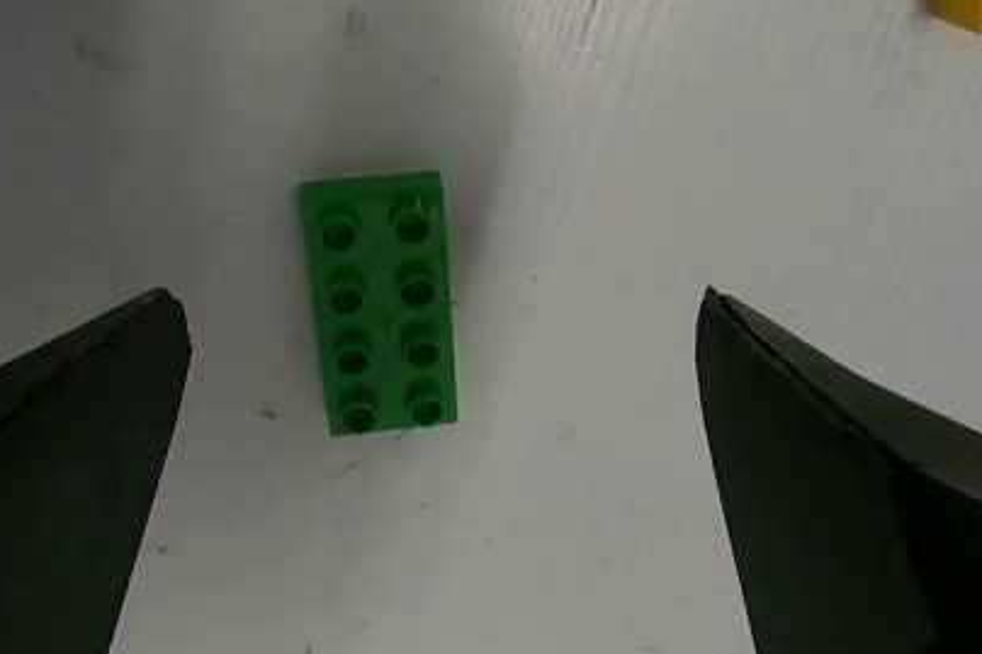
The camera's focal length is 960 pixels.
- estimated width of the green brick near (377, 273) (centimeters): 3
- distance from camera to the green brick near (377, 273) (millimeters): 215
